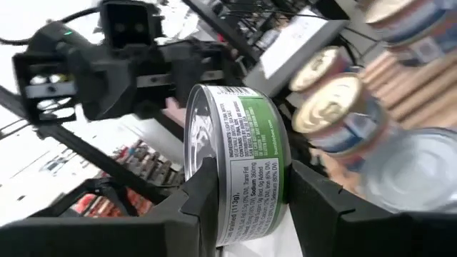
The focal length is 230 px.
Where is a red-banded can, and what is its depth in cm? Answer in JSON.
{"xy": [340, 116], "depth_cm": 22.6}
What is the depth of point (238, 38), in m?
0.771
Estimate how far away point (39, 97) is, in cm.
17.5
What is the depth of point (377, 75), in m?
0.356
